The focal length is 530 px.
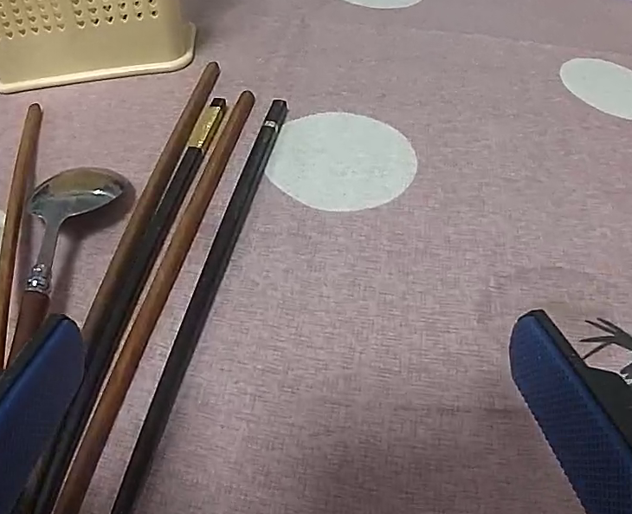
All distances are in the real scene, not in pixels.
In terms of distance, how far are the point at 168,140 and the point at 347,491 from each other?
0.173 metres

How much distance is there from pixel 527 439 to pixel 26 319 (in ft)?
0.553

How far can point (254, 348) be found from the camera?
17.6 centimetres

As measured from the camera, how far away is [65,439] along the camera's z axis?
5.84 inches

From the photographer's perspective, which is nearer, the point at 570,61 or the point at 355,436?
the point at 355,436

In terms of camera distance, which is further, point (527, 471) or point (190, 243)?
point (190, 243)

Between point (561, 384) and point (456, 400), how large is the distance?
74mm

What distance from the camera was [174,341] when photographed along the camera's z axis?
0.175 m

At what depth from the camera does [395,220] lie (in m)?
0.213

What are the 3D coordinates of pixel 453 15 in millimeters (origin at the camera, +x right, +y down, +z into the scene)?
(98, -166, 336)

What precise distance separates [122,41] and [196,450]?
0.750 feet

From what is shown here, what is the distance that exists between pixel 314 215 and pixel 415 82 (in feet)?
0.378

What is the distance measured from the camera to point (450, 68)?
288 mm

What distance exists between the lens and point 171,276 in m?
0.192

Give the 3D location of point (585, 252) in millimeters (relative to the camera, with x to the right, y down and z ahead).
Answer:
(110, 2, 199)

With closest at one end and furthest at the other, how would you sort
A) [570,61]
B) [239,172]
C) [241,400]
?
1. [241,400]
2. [239,172]
3. [570,61]

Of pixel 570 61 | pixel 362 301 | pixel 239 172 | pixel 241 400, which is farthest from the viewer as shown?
pixel 570 61

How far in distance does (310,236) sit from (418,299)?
0.049 m

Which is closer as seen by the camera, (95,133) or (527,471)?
(527,471)

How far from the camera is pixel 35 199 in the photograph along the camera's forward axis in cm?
20.3

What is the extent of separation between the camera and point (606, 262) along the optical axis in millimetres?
195

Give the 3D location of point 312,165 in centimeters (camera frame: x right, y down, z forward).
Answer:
(-0.2, -4.1, 23.5)

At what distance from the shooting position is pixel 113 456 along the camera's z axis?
0.490 feet
